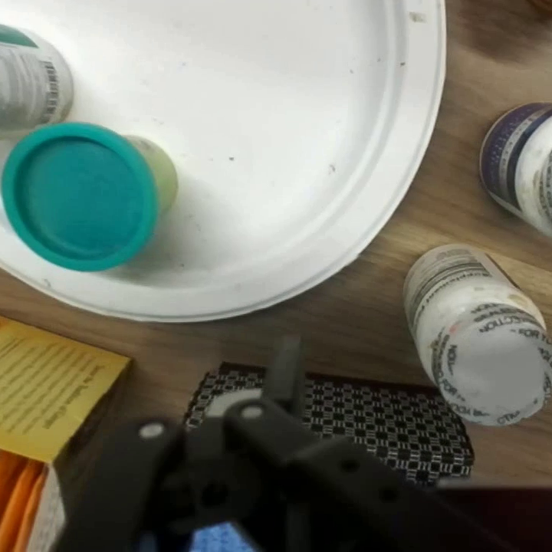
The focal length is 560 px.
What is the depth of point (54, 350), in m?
0.250
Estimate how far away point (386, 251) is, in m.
0.256
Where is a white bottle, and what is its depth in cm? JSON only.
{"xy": [481, 337], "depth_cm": 17.5}
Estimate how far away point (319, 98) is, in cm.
23.3
